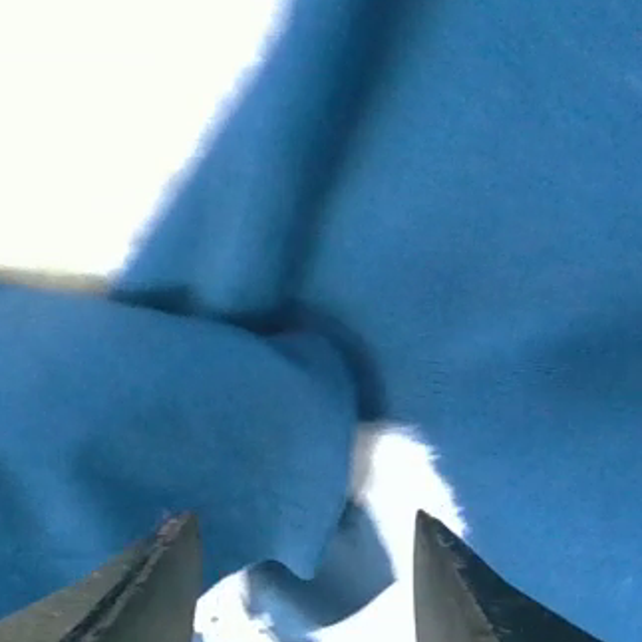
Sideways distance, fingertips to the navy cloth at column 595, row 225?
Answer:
right 2.1in
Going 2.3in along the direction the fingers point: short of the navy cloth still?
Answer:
no
